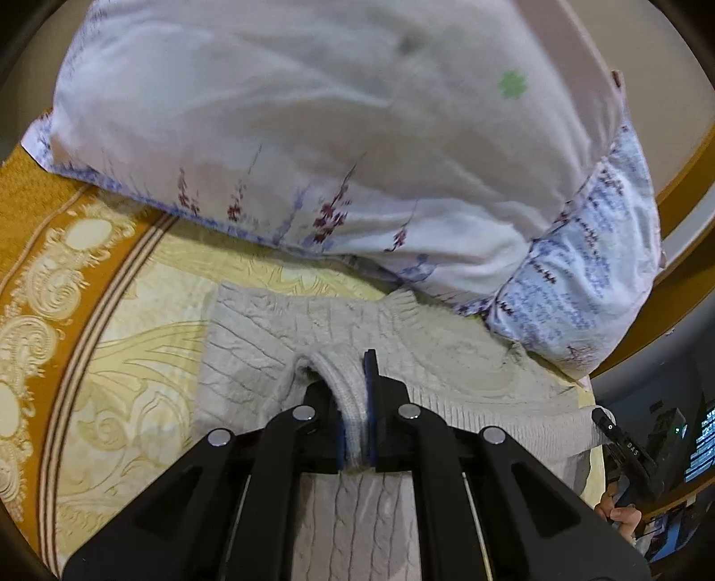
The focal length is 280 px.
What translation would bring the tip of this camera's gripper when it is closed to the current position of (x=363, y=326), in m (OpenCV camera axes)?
(0.006, -0.008, 0.079)

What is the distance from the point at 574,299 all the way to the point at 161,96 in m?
0.45

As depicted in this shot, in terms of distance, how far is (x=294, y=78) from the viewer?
102 mm

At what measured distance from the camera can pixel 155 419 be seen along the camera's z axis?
10.9 centimetres

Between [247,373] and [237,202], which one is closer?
[247,373]

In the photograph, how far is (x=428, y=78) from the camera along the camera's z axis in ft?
0.36

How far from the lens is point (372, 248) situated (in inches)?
8.15

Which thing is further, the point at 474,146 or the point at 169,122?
the point at 474,146

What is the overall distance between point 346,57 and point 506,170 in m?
0.14

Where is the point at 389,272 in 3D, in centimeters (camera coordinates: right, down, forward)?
(3.0, -1.8, 24.9)

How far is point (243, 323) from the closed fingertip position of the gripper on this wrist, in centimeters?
6.9

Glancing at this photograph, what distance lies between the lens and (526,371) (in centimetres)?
31.5

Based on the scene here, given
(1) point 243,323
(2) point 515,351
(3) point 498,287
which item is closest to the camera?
(1) point 243,323

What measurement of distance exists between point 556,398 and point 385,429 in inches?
16.28

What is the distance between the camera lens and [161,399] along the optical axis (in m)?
0.12

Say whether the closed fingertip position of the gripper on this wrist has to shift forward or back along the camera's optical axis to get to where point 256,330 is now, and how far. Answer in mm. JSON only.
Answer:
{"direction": "forward", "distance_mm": 20}

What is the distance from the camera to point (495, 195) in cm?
20.1

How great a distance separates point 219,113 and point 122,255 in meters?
0.12

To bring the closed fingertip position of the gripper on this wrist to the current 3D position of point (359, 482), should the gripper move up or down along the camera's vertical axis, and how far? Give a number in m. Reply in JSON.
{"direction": "down", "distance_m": 0.080}

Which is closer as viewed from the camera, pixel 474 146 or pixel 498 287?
pixel 474 146

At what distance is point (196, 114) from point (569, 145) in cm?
27.5

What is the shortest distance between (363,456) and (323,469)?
1.5 centimetres

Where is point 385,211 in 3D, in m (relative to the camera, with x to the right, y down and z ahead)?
(0.021, -0.058, 0.191)

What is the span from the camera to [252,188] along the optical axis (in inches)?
6.00

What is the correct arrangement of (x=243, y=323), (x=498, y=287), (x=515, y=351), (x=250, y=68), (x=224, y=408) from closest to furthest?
(x=250, y=68)
(x=224, y=408)
(x=243, y=323)
(x=498, y=287)
(x=515, y=351)

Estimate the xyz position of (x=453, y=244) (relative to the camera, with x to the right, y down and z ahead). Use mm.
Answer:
(80, -39, 215)

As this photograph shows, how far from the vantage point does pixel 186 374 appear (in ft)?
0.44
